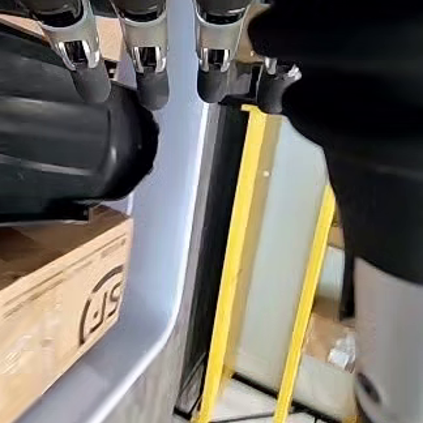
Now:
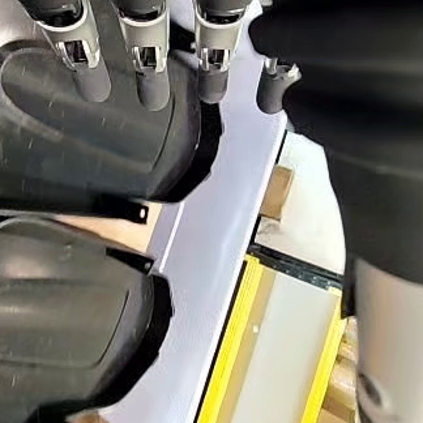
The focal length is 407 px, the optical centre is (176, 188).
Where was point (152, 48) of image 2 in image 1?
on the gripper
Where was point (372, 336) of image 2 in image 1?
on the gripper
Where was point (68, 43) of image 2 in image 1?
on the gripper
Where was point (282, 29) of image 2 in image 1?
on the gripper
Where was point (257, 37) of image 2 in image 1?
on the gripper
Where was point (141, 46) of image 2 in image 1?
on the gripper
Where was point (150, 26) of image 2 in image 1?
on the gripper
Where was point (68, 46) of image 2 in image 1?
on the gripper
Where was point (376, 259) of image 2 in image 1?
on the gripper
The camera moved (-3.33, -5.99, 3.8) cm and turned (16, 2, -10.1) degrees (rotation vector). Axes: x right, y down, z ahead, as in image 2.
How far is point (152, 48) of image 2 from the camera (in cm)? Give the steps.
Match in image 1: it moves with the camera, so can't triangulate
Estimated depth ~ 15.9 cm
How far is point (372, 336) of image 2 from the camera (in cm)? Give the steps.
Match in image 1: it moves with the camera, so can't triangulate
Estimated depth ~ 7.0 cm
